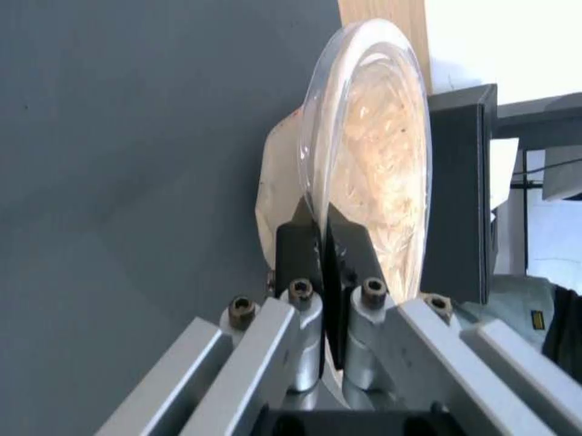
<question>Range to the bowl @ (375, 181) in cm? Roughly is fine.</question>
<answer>21 cm.</answer>
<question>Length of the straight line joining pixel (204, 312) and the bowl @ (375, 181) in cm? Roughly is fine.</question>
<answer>13 cm.</answer>
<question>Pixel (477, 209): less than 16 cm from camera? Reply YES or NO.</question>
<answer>NO.</answer>
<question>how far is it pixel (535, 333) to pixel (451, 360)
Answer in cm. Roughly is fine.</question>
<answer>126 cm.</answer>
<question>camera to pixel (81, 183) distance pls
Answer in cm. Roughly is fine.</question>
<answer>12 cm.</answer>
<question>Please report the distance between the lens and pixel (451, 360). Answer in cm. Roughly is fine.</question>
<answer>7 cm.</answer>
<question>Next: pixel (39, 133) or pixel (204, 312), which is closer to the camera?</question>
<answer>Pixel (39, 133).</answer>
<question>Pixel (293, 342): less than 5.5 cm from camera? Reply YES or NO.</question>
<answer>NO.</answer>
